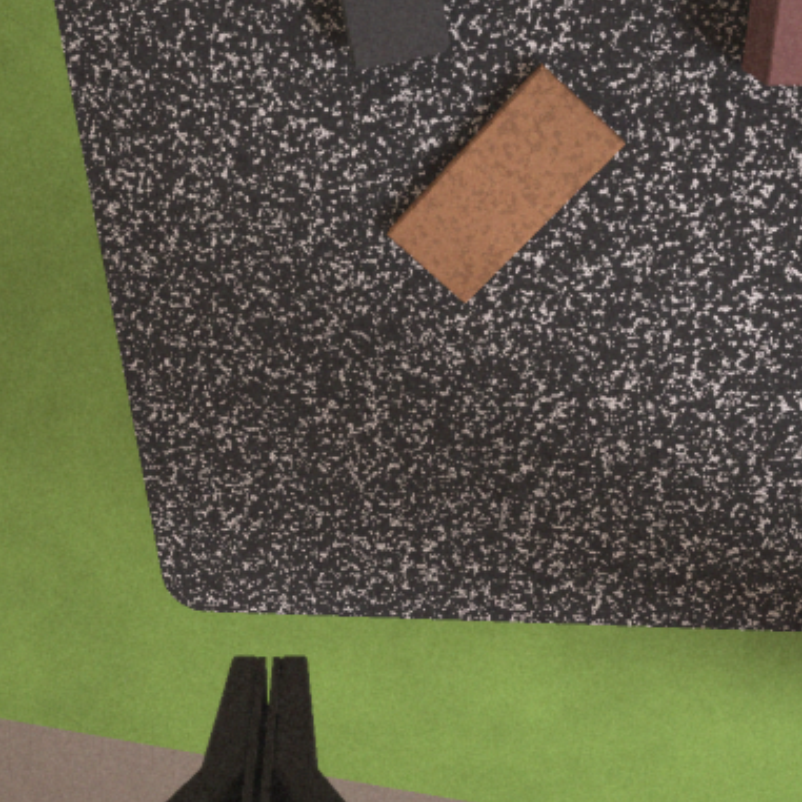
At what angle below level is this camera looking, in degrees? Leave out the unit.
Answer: 64
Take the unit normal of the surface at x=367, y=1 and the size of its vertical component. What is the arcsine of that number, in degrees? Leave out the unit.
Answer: 90
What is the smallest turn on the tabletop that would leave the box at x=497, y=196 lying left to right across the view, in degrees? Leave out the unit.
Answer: 48
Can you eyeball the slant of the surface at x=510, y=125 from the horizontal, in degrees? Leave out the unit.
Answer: 1
